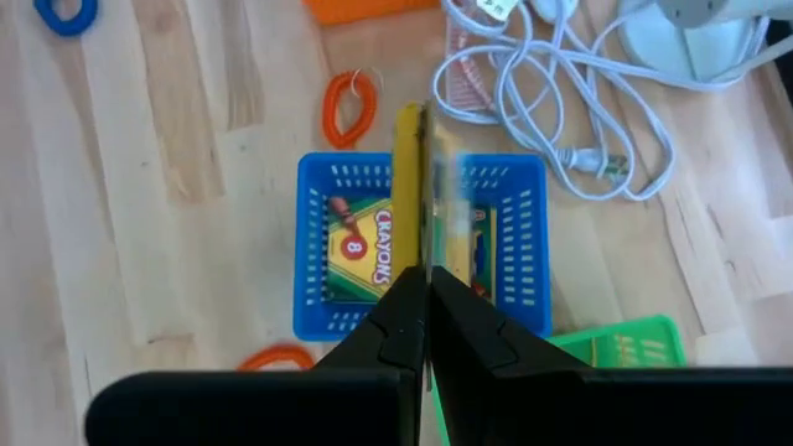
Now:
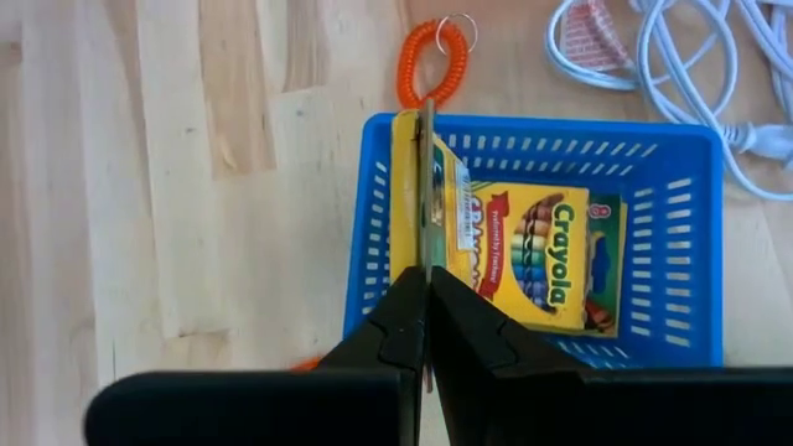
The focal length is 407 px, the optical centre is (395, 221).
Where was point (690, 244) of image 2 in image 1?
[531, 236]
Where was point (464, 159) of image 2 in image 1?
[377, 181]
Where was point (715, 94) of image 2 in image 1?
[552, 127]
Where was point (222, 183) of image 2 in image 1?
[178, 209]
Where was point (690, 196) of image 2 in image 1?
[530, 202]
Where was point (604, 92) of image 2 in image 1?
[476, 126]
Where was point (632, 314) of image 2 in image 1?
[505, 288]
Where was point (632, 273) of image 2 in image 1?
[504, 258]
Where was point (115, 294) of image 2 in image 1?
[83, 311]
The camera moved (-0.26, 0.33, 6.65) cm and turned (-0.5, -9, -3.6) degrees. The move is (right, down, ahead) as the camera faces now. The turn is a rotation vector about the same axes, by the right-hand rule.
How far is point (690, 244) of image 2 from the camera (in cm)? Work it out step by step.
In image 1: (531, 236)
Lens distortion: small
Corrected for the turn = (531, 236) rotated by (0.5, 9, 3.6) degrees = (605, 245)
Disparity in x = 605 − 690 = -85 px
Pixels from centre = 605 − 395 = 210 px
Depth = (focal length × move right − pixels from centre × move ahead) ÷ disparity = (407 × (-0.26) − 210 × 6.65) ÷ (-85) = (-105.82 − 1396.5) ÷ (-85) = -1502.32 ÷ (-85) = 17.7 cm
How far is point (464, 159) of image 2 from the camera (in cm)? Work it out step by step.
In image 1: (377, 181)
Lens distortion: small
Corrected for the turn = (377, 181) rotated by (0.5, 9, 3.6) degrees = (444, 178)
Disparity in x = 444 − 464 = -20 px
Pixels from centre = 444 − 395 = 49 px
Depth = (focal length × move right − pixels from centre × move ahead) ÷ disparity = (407 × (-0.26) − 49 × 6.65) ÷ (-20) = (-105.82 − 325.85) ÷ (-20) = -431.67 ÷ (-20) = 21.6 cm
